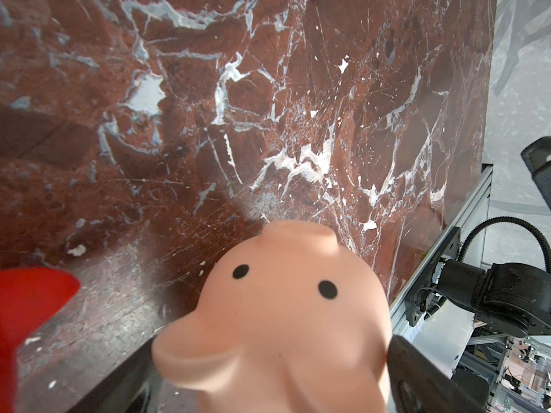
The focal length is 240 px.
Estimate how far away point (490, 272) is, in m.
0.37
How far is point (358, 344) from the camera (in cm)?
8.6
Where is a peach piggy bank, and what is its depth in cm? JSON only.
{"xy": [279, 347], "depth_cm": 8.2}
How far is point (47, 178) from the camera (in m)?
0.10
